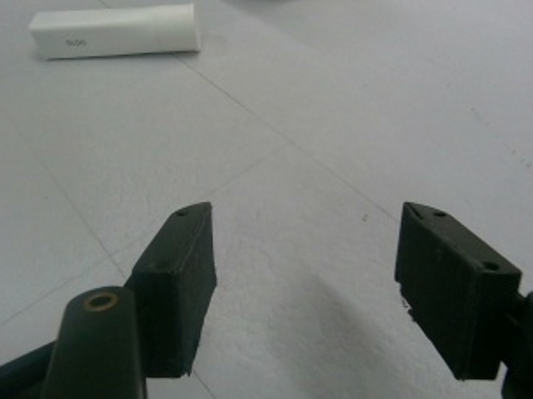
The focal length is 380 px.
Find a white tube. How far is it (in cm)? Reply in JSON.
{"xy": [145, 30], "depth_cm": 20.7}
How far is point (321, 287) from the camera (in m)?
0.135
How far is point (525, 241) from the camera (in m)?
0.148
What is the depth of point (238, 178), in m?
0.165
